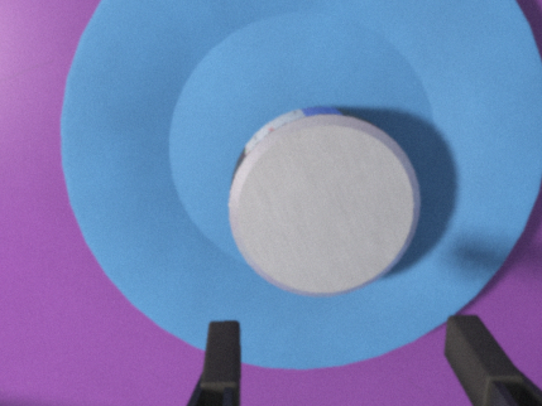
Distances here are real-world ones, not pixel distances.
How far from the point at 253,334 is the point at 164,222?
74 millimetres

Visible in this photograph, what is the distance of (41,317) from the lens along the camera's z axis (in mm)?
310

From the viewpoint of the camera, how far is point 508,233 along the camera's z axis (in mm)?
289

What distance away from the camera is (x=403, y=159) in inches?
10.06

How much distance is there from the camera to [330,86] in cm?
27.8

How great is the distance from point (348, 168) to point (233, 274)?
8.7 cm

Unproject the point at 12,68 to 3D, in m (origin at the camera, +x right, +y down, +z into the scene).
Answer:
(-0.121, -0.063, 0.273)

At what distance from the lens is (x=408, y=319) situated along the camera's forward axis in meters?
0.302

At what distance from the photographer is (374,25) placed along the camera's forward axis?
0.888 feet

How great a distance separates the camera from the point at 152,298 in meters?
0.292

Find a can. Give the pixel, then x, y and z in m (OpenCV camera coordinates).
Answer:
[322, 202], at (0.023, 0.000, 0.257)

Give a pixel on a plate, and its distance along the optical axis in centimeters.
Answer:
(274, 51), 27.3 centimeters

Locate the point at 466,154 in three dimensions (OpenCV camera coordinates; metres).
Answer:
(0.093, -0.023, 0.285)

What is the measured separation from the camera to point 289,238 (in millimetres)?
262
